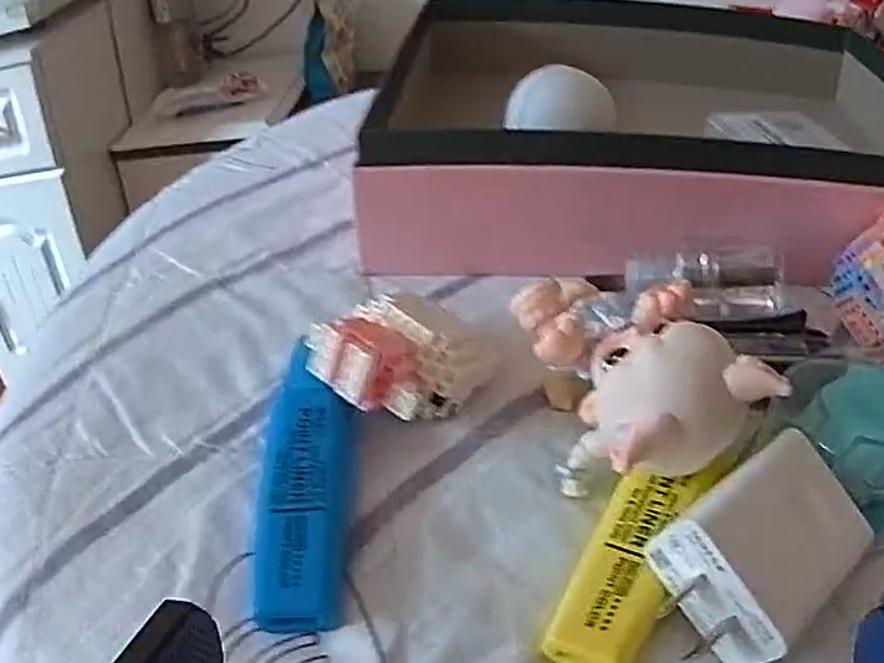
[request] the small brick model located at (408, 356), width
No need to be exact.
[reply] 4 centimeters, roughly.
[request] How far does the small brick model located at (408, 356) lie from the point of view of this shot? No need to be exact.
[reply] Approximately 22 centimeters.
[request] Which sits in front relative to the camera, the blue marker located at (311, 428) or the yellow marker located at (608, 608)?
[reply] The closer one is the yellow marker.
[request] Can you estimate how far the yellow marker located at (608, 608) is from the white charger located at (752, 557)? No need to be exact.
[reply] 4 centimeters
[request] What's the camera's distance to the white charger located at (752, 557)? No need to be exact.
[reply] Depth: 16 centimeters.
